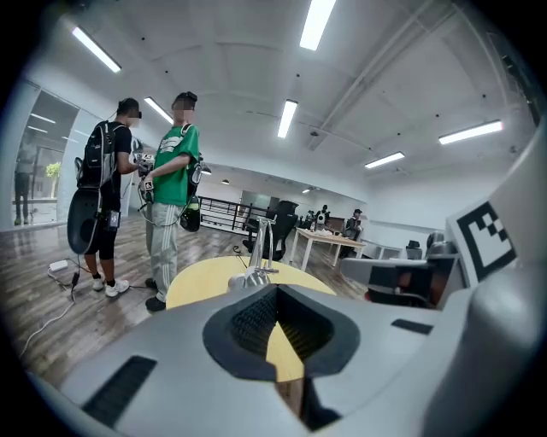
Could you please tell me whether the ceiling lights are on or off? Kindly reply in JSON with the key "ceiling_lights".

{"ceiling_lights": "on"}

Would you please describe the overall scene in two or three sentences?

This is a wide, fisheye view of a bright, spacious indoor room with white walls and a wood-look floor. Two people stand together on the left wearing gear on their backs, while desks, chairs and another person can be seen further back. Part of a grey device with dark gripping pads fills the foreground.

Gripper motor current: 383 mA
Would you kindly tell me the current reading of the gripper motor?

383 mA

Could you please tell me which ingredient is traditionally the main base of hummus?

Chickpeas

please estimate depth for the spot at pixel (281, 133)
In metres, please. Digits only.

2.7

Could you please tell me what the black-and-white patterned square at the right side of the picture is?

It is a square visual marker, like those used for tracking, on a white surface.

